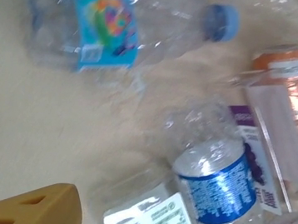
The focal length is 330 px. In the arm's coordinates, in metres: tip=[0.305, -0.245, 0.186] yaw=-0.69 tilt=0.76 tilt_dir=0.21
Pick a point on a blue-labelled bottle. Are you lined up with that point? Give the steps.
Blue-labelled bottle: at (216, 200)
Spot straight below the gripper: (74, 145)
Offset right in the picture ≈ 0.088 m
Offset up in the picture ≈ -0.038 m
Picture right, in the arm's axes = (cos(yaw), sin(yaw)) = (cos(-0.69), sin(-0.69)) = (0.771, -0.637)
Picture up, in the arm's axes = (-sin(yaw), cos(yaw)) = (0.637, 0.771)
Move = offset right * picture right + offset up * picture up = 0.088 * (0.771, -0.637) + (-0.038) * (0.637, 0.771) = (0.044, -0.085) m
New position = tip + move = (0.305, -0.245) + (0.044, -0.085) = (0.349, -0.330) m
Length of the move = sqrt(0.044^2 + (-0.085)^2) = 0.096 m
Lined up (within 0.02 m)? 0.096 >= 0.02, so no
